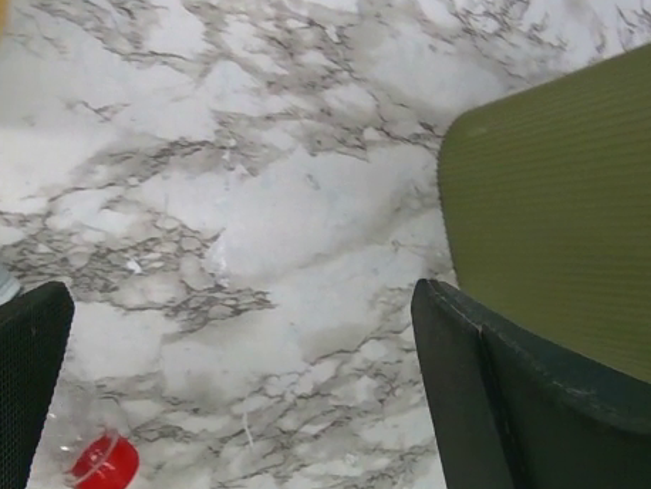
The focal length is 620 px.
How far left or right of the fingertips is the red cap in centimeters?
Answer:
left 6.9 cm
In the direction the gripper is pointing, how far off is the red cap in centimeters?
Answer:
1.0 cm
